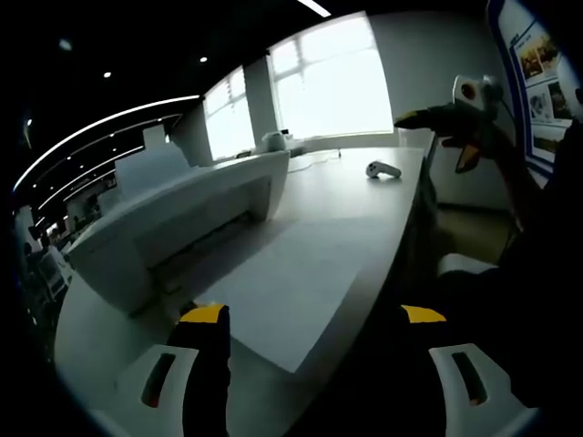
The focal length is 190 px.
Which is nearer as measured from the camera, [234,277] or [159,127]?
[234,277]

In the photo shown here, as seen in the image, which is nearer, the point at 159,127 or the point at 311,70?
the point at 311,70

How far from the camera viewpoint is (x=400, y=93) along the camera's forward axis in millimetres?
1630

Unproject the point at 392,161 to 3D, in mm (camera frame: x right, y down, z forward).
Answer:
(445, -308, 915)

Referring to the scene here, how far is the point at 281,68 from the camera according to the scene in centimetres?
231.6

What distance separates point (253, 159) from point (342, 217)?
208 mm

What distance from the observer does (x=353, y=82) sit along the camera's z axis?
189.5 cm

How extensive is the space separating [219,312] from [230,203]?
29.7 centimetres

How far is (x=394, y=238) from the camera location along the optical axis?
289 mm

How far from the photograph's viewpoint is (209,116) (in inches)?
149.66

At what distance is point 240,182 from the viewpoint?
0.287 m

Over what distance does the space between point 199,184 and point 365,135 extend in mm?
2351

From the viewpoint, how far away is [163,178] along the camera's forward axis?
412 mm

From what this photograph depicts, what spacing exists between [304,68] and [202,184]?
2855 millimetres

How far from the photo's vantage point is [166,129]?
4472mm

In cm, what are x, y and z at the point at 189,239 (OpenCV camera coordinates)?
(-21.2, 3.5, 30.1)

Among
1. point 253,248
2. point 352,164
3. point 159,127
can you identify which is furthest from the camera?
point 159,127
